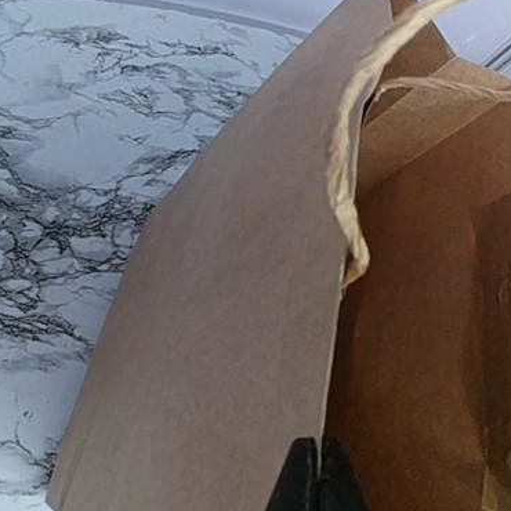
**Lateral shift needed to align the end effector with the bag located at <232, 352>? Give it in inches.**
left by 1.0 inches

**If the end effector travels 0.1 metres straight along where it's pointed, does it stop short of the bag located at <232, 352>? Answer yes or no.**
no

